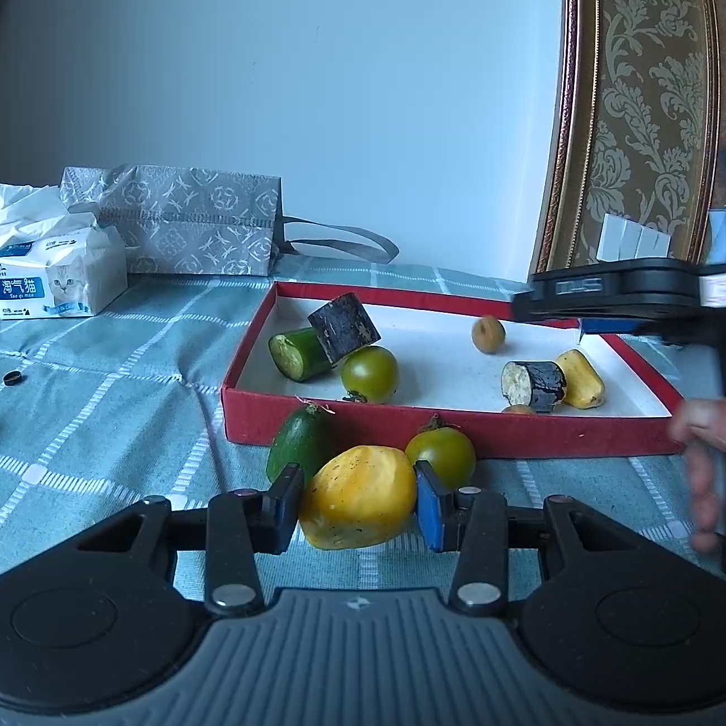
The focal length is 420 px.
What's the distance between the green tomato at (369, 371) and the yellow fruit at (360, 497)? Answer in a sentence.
I get 12.6 cm.

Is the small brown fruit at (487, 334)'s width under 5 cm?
yes

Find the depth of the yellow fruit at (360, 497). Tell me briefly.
About 12.5 cm from the camera.

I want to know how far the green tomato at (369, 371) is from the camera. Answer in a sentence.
Its depth is about 24.5 cm.

